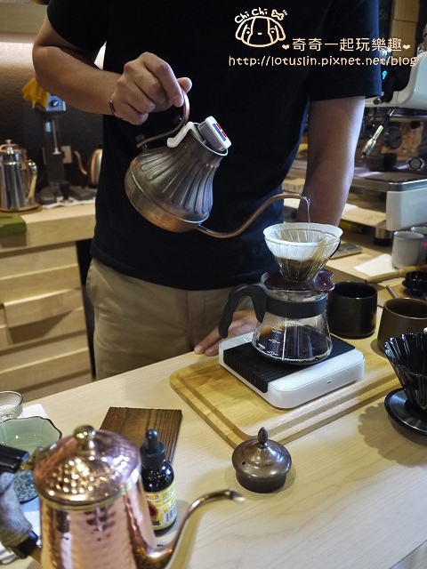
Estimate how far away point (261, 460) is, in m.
0.45
